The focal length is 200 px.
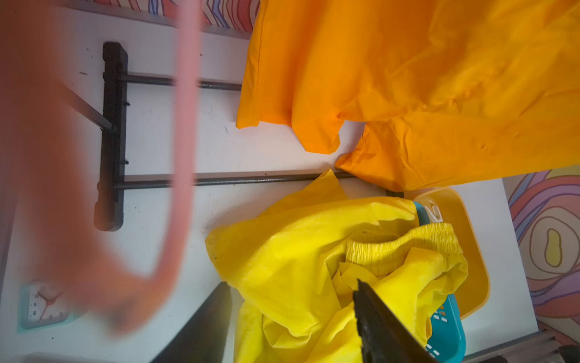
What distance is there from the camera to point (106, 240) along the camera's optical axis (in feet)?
1.077

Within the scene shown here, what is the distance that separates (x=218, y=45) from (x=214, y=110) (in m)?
0.146

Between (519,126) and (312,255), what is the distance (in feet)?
1.061

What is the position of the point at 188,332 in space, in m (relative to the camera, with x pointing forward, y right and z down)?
(0.065, -0.033, 0.046)

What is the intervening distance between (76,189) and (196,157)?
7.32 inches

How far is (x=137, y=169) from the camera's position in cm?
35.8

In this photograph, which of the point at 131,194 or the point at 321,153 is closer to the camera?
the point at 131,194

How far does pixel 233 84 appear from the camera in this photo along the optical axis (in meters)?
0.425

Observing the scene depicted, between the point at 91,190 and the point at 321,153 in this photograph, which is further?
the point at 321,153

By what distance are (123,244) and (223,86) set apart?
1.059ft

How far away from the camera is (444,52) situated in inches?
7.70

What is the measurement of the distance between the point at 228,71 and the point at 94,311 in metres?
0.458

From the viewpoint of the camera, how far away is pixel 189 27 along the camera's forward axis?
43.5 cm

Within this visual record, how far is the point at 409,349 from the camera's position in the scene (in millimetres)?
58

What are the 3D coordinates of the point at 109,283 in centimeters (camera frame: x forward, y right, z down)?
(32.0, -28.7, 15.5)

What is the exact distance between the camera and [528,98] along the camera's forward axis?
21.0 centimetres

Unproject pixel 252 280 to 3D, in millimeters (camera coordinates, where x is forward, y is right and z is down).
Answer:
(264, -50, 124)

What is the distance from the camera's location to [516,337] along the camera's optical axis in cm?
51.6

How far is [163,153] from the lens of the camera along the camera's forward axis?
0.374 m

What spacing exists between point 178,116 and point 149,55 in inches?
5.17
